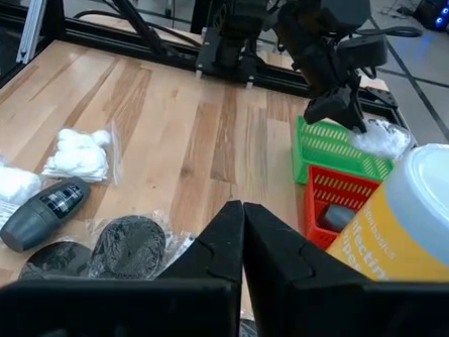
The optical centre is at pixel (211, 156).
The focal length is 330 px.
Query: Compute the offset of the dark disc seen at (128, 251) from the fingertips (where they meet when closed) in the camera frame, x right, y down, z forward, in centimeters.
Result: (-10.1, 8.3, 24.6)
